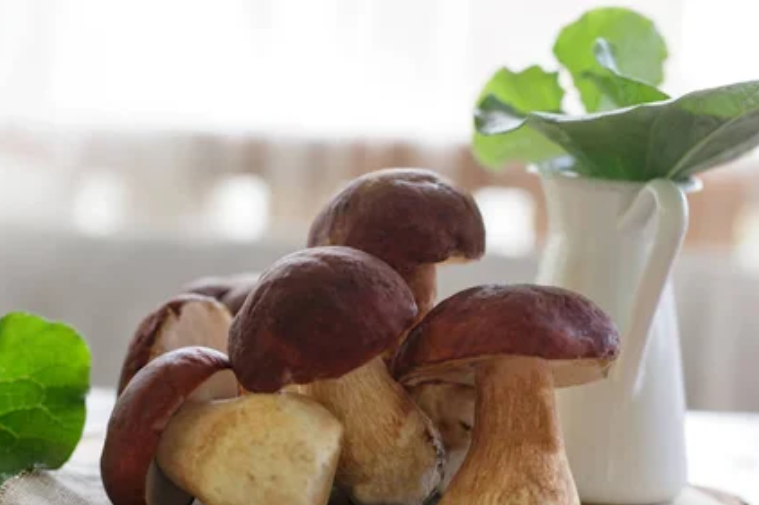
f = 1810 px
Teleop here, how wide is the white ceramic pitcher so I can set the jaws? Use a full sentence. The breadth of the white ceramic pitcher is about 6.2 centimeters.
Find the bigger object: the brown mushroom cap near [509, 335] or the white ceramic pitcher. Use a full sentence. Comparing the real dimensions of the brown mushroom cap near [509, 335] and the white ceramic pitcher, the bigger is the white ceramic pitcher.
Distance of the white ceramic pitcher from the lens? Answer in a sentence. The distance between the camera and the white ceramic pitcher comes out to 76.4 centimeters.
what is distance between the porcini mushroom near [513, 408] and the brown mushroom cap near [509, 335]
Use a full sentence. The brown mushroom cap near [509, 335] lies at a distance from the porcini mushroom near [513, 408] of about 4.6 centimeters.
